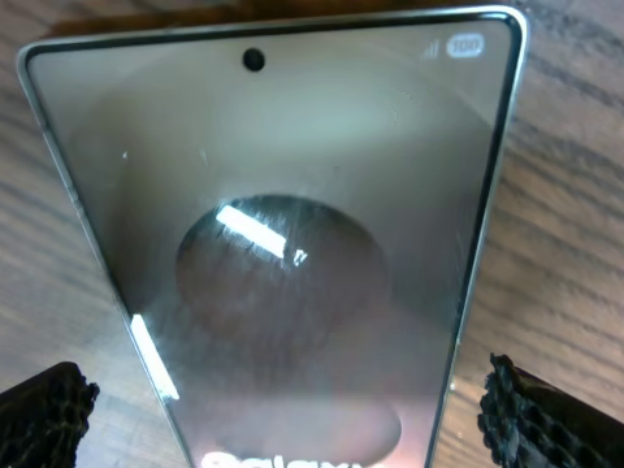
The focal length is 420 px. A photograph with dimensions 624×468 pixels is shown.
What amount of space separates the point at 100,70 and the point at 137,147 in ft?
0.047

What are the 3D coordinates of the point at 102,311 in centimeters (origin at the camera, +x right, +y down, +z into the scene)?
(-5.7, 2.1, 11.1)

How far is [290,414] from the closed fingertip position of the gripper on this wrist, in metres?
0.036

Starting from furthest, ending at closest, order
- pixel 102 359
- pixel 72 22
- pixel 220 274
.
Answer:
pixel 102 359, pixel 220 274, pixel 72 22

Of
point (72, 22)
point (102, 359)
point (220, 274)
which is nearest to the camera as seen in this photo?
point (72, 22)

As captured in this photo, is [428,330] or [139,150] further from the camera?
[428,330]

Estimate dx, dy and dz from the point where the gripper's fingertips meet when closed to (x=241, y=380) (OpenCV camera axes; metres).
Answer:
(-0.014, 0.007, 0.022)

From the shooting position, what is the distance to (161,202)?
0.085m

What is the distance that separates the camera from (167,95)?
72mm

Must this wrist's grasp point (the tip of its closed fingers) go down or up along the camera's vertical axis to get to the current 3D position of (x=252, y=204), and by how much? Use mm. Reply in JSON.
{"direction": "up", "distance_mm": 40}

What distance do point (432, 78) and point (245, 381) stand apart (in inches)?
3.55

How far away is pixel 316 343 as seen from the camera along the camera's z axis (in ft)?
0.353

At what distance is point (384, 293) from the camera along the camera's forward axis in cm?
9.8

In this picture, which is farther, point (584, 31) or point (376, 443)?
point (376, 443)

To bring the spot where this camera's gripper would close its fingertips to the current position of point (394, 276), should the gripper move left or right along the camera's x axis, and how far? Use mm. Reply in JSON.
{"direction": "right", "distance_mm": 24}

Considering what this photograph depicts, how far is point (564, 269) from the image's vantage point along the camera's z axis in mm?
100

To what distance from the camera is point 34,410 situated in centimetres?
7.5

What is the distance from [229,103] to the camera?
7.3 centimetres

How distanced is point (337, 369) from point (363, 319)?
20 mm

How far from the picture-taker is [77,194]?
3.38 inches

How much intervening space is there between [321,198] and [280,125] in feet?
0.054

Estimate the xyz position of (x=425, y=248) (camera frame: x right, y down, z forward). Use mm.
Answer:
(24, 3, 91)

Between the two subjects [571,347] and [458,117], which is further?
[571,347]

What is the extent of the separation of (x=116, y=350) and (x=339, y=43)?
103 millimetres

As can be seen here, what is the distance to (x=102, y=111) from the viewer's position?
0.245 feet

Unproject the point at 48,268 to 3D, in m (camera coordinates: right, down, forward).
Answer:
(-0.067, 0.009, 0.103)
